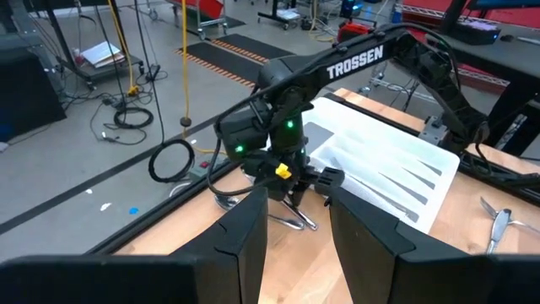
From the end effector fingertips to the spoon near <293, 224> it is 419 millimeters.
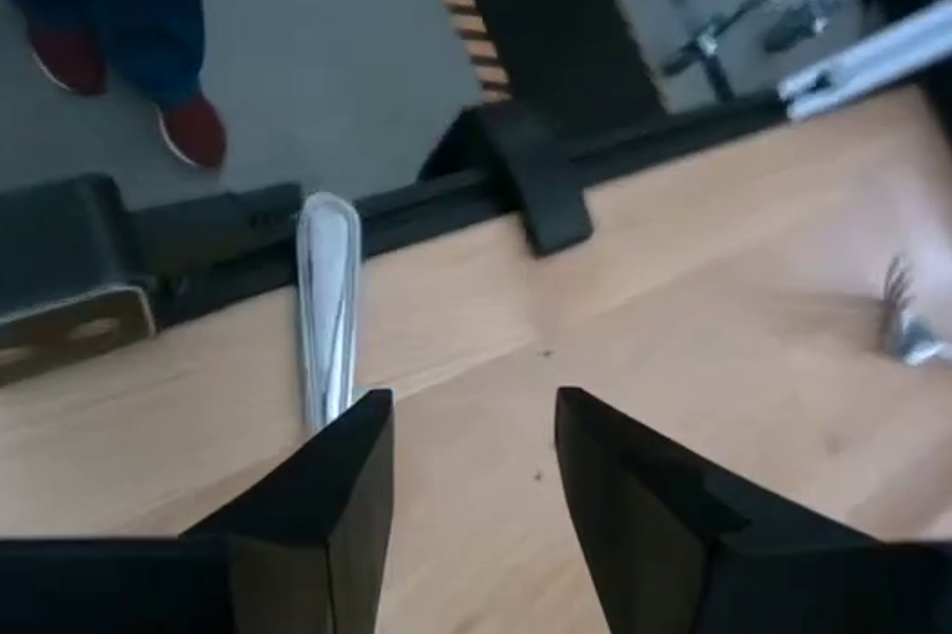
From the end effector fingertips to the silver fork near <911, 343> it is 257 millimeters.
